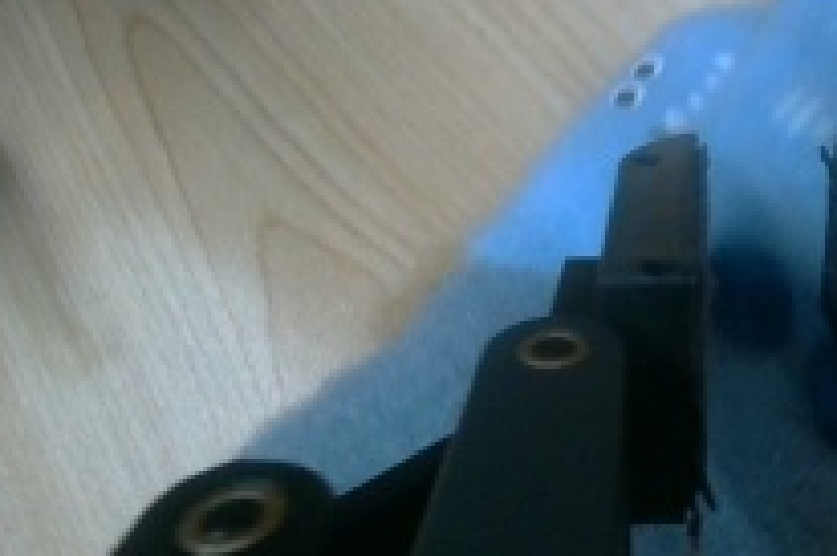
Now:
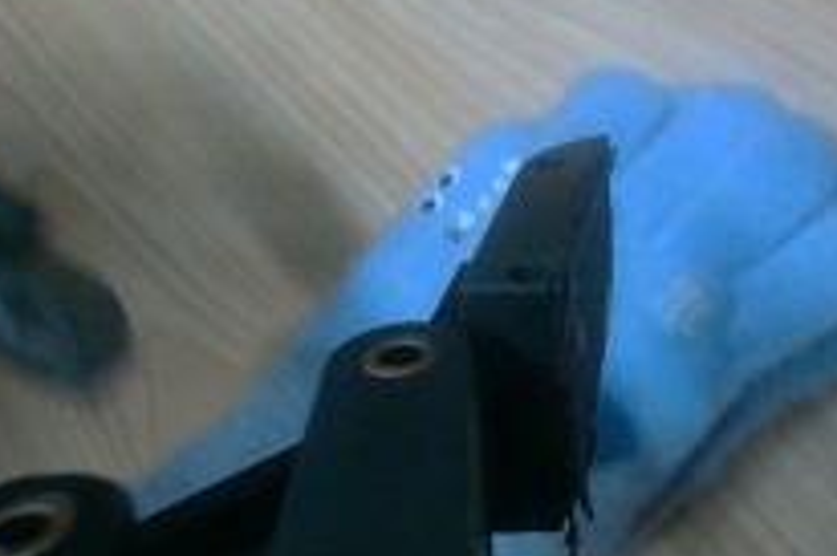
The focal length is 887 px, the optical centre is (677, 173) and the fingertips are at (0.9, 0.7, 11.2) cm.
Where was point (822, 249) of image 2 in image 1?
out of view
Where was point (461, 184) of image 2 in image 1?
[663, 77]
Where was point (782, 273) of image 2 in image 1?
out of view
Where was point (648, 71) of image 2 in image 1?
out of view
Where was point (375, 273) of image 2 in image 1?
[563, 180]
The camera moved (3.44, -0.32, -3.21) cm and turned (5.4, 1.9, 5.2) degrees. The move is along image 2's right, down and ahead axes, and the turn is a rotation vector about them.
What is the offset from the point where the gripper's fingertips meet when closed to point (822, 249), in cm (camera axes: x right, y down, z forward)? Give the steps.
In image 1: out of view, so can't triangulate
Depth by eye ≈ 15.7 cm
Right of the camera = (x − centre x) × depth ÷ focal length = (822 − 677) × 15.7 ÷ 887 = 2.6 cm
Down from the camera = (y − centre y) × depth ÷ focal length = (249 − 173) × 15.7 ÷ 887 = 1.3 cm
Offset = (right, down, depth) − fingertips = (2.6, 1.3, 15.7) − (0.9, 0.7, 11.2) = (1.7, 0.6, 4.5) cm
Would the fingertips close on that exact spot? no
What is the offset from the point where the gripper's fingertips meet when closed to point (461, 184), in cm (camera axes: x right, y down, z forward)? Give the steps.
In image 1: (663, 77)
Lens distortion: small
With the camera's turn undone = (663, 77) rotated by (-5.4, -1.9, -5.2) degrees = (629, 164)
Shift in x = 629 − 461 = 168 px
Pixels from centre = 629 − 677 = -48 px
Depth = (focal length × move right − pixels from centre × move ahead) ÷ shift = (887 × 3.44 − (-48) × (-3.21)) ÷ 168 = (3051.28 − 154.08) ÷ 168 = 2897.2 ÷ 168 = 17.2 cm
Right of the camera = (x − centre x) × depth ÷ focal length = (461 − 677) × 17.2 ÷ 887 = -4.2 cm
Down from the camera = (y − centre y) × depth ÷ focal length = (184 − 173) × 17.2 ÷ 887 = 0.2 cm
Offset = (right, down, depth) − fingertips = (-4.2, 0.2, 17.2) − (0.9, 0.7, 11.2) = (-5.1, -0.5, 6.0) cm
Would the fingertips close on that exact spot? no
